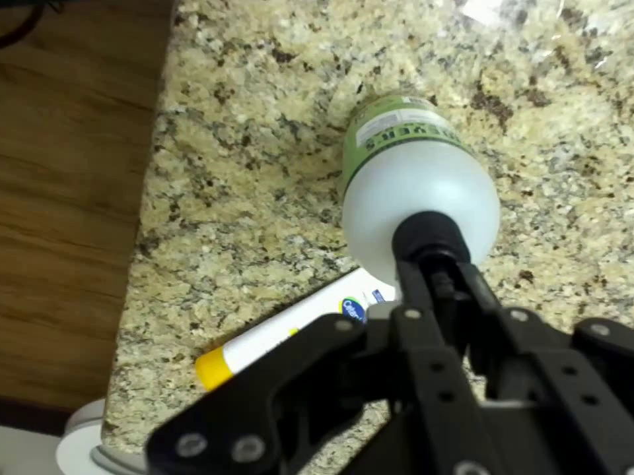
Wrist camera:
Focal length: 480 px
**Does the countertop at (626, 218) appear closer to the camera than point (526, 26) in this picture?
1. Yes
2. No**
2

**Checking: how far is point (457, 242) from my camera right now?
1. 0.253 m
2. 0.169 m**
2

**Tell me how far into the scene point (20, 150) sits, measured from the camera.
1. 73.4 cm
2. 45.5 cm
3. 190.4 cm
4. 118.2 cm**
4

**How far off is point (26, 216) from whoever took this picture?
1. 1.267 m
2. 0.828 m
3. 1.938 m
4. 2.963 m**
1

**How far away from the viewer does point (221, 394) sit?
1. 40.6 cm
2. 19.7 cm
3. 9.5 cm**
3

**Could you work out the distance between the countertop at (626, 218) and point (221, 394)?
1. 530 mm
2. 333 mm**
2

